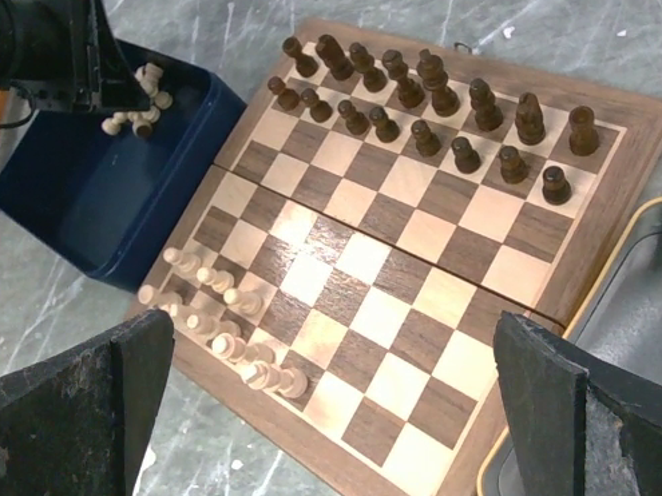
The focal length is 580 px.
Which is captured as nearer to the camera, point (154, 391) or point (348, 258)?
point (154, 391)

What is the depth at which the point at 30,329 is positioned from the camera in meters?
0.53

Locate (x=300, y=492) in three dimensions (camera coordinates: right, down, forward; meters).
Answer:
(-0.019, 0.156, 0.368)

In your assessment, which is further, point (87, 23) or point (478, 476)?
point (87, 23)

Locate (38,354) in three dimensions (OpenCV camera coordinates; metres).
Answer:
(-0.255, 0.093, 0.513)

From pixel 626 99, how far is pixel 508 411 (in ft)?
0.89

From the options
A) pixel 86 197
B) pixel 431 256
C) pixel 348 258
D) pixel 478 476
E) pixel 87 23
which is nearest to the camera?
pixel 478 476

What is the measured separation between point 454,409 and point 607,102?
0.20 metres

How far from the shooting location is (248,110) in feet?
1.53

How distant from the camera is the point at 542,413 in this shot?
11.0 cm

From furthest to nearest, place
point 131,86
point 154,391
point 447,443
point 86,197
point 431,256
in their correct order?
point 86,197
point 131,86
point 431,256
point 447,443
point 154,391

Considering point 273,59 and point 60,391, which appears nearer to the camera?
point 60,391

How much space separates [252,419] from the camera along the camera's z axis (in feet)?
1.23

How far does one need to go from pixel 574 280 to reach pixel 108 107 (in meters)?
0.37

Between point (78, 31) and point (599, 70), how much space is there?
367mm

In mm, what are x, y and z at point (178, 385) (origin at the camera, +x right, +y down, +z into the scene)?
(-114, 103, 437)

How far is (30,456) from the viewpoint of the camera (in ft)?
0.28

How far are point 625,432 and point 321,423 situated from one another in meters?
0.29

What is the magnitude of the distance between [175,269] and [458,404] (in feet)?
0.77

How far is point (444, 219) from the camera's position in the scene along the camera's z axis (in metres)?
0.36

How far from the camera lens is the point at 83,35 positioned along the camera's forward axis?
1.426 ft

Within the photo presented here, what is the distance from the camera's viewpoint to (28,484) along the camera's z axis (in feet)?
0.28

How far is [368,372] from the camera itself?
1.144ft
